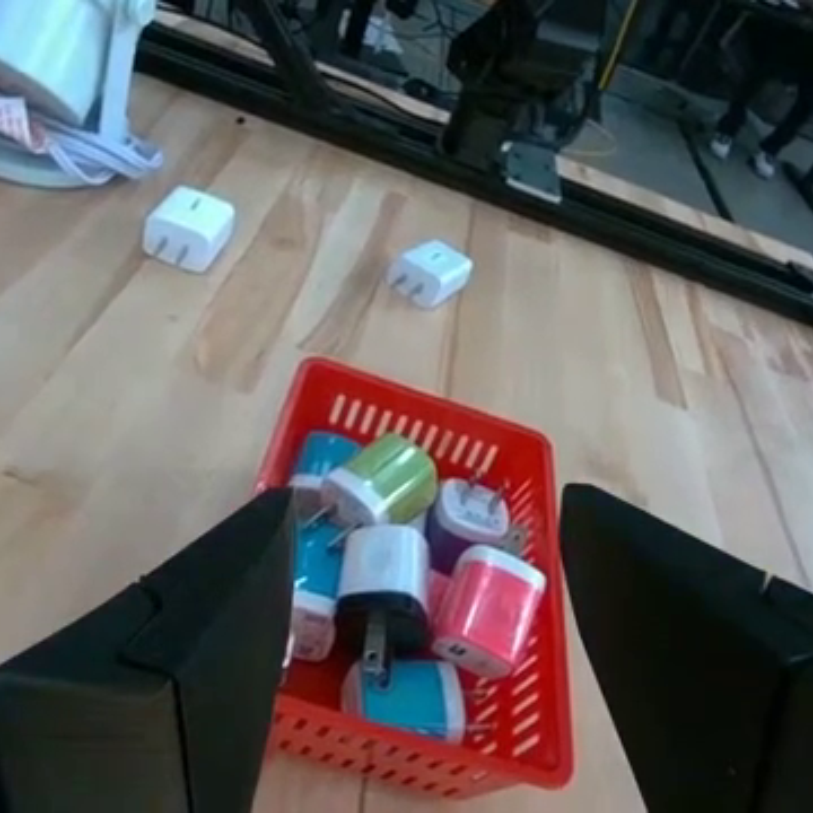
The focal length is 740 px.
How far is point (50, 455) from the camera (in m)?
0.31
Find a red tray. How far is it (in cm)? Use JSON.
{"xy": [351, 748], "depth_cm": 22.2}
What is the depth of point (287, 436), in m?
0.29
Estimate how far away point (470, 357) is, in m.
0.45
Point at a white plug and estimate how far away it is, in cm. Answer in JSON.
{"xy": [190, 222], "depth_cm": 41.9}
